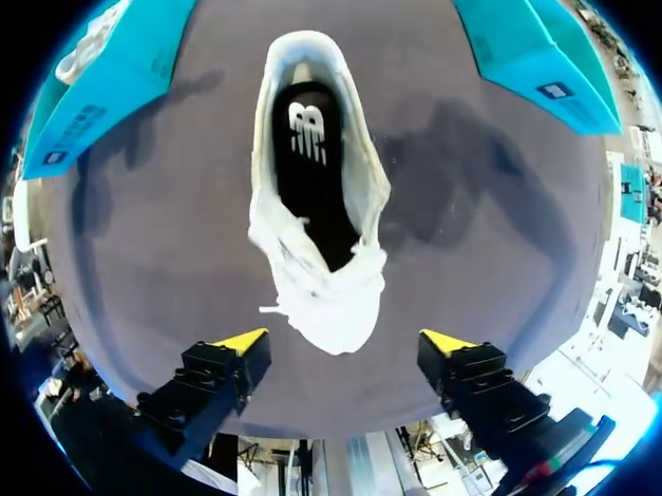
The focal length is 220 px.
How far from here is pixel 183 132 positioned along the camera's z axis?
19.2 cm

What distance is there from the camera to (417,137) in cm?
21.1

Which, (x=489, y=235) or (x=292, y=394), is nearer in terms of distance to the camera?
(x=489, y=235)

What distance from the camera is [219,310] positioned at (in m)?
0.253

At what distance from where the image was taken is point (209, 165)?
0.206 metres

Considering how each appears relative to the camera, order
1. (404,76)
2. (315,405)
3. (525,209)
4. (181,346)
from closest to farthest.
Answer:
1. (404,76)
2. (525,209)
3. (181,346)
4. (315,405)

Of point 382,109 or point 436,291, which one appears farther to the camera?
point 436,291

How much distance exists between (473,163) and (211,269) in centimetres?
34.4

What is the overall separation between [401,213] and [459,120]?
5.68 inches

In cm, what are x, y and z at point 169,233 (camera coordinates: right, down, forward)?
(-20.1, -1.8, 22.3)

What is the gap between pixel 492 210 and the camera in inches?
9.32

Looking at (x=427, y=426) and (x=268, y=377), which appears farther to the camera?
(x=427, y=426)

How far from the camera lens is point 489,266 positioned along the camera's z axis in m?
0.258

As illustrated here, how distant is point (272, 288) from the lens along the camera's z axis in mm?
247

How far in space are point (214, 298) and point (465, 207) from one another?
1.084 feet

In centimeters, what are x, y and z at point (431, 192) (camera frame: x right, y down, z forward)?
(11.3, -6.3, 22.8)

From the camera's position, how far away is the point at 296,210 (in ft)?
0.672

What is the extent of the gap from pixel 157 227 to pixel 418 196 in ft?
1.049

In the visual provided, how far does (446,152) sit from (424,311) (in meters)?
0.204

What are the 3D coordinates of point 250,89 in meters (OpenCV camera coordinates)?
(-0.091, -0.173, 0.186)

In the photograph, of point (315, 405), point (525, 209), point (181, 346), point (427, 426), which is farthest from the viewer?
point (427, 426)

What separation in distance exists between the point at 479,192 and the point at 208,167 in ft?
1.064

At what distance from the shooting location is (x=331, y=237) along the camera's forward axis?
0.711 ft
